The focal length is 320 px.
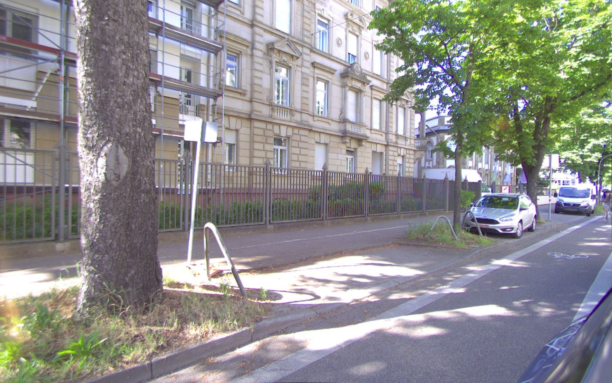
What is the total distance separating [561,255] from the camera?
777cm

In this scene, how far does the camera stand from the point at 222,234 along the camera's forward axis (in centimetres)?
861

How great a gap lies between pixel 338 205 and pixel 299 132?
7033 millimetres

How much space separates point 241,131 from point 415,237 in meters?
10.1

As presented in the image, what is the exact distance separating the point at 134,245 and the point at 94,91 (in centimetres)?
494

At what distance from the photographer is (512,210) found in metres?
10.9

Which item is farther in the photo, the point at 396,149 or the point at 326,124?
the point at 396,149

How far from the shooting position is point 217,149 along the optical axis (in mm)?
14992

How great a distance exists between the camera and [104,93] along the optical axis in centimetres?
296

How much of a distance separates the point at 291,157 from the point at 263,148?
1934mm

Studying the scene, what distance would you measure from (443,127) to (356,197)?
83.9 ft

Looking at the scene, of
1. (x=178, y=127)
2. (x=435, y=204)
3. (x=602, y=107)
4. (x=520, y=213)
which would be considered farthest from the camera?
(x=602, y=107)

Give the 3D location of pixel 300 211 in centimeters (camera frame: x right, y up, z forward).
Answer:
(-4, -83, 1140)

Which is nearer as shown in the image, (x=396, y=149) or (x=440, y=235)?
(x=440, y=235)

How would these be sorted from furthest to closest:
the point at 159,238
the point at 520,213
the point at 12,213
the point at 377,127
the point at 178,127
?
the point at 377,127 > the point at 178,127 > the point at 520,213 > the point at 159,238 > the point at 12,213

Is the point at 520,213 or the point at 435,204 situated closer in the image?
the point at 520,213

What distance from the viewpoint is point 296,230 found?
9.94 metres

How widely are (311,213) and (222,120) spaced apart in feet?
19.0

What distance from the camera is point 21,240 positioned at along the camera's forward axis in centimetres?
596

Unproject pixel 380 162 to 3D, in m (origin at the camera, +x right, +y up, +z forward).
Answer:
(6.13, 1.87, 24.75)

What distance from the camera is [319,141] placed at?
19.7 m

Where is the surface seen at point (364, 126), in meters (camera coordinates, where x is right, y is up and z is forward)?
(4.30, 4.09, 21.92)

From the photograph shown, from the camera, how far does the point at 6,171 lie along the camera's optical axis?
586 cm
